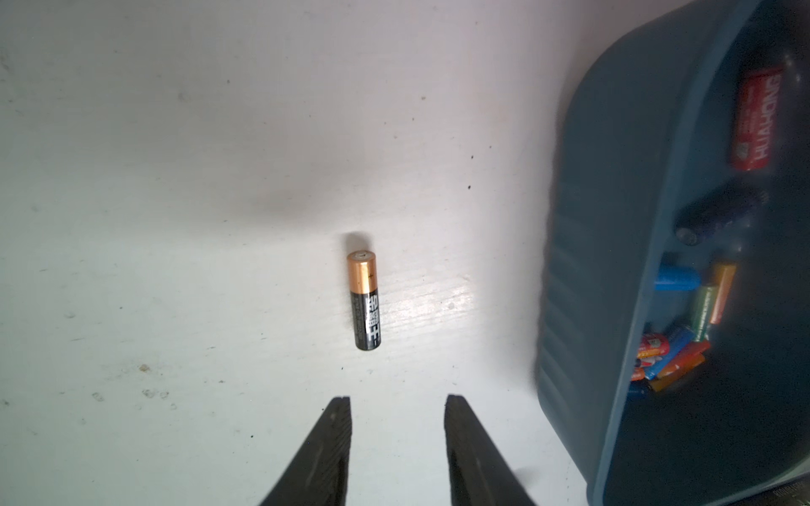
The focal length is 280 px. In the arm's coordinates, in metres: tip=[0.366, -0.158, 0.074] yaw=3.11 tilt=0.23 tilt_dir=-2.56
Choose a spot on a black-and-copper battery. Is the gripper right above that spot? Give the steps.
Black-and-copper battery: pixel (365, 302)
Going straight down, the gripper lands at: (382, 320)
Error right in the picture ≈ -0.008 m
Error up in the picture ≈ 0.012 m
Picture right, in the arm's axes = (cos(yaw), sin(yaw)) = (cos(3.11), sin(3.11)) = (-1.000, 0.032)
Picture up, in the arm's axes = (-sin(yaw), cos(yaw)) = (-0.032, -1.000)
Move = error right × picture right + error up × picture up = -0.008 × (-1.000, 0.032) + 0.012 × (-0.032, -1.000) = (0.008, -0.012) m
Target = tip + move = (0.366, -0.158) + (0.008, -0.012) = (0.374, -0.170) m
Distance to move = √(0.008² + (-0.012)²) = 0.014 m
Lined up (within 0.02 m)? 0.014 < 0.02, so yes
